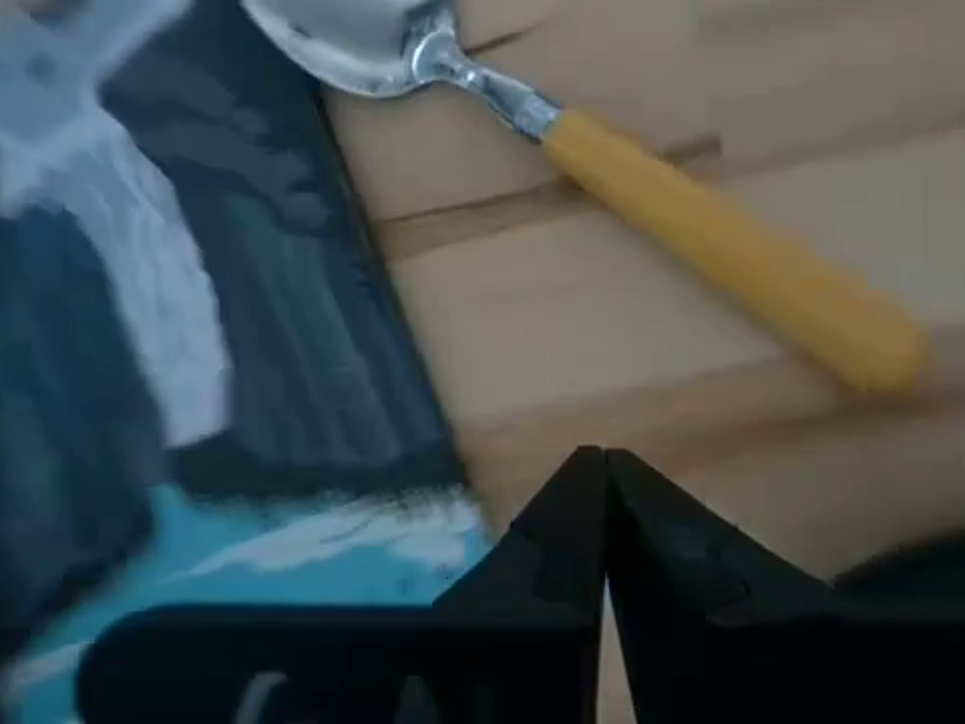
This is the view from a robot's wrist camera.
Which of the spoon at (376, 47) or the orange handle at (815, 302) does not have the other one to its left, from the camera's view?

The spoon

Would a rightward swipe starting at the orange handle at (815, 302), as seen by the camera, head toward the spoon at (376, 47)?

No

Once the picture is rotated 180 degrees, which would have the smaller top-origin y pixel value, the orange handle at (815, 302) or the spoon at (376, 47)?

The orange handle

